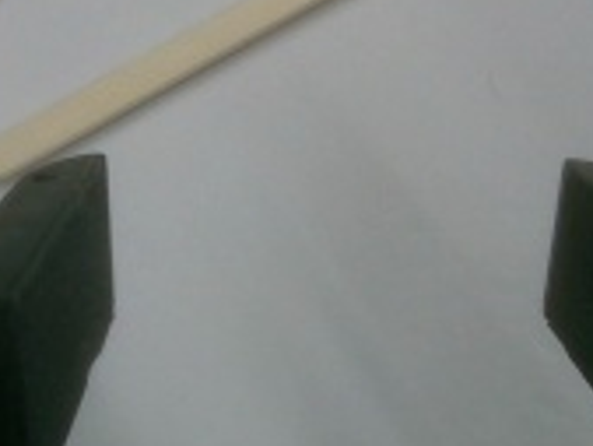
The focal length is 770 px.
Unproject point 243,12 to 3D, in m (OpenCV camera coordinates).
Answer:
(-0.014, -0.055, 0.196)

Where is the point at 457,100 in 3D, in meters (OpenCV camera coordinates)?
(0.040, -0.031, 0.190)

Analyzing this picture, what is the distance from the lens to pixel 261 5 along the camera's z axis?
197 mm

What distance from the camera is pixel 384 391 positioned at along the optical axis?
6.90 inches

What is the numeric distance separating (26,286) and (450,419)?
0.124 meters

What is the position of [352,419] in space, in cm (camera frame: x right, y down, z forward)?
(1.2, 4.3, 17.4)

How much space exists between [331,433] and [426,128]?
7.5 cm

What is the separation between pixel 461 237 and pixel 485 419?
41 millimetres

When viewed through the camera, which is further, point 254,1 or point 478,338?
point 254,1

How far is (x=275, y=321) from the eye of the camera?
0.180 m

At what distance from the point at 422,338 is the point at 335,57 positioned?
0.239 ft

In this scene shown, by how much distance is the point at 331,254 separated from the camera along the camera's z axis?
0.183 meters

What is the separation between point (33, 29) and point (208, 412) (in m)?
0.110

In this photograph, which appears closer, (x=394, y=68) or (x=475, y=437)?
(x=475, y=437)

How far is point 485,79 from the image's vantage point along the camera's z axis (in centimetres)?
19.1

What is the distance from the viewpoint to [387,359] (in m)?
0.177

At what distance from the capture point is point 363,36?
195 mm

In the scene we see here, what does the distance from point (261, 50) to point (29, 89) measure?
2.44 inches

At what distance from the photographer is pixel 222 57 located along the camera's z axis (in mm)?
195

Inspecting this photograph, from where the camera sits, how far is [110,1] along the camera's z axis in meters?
0.201
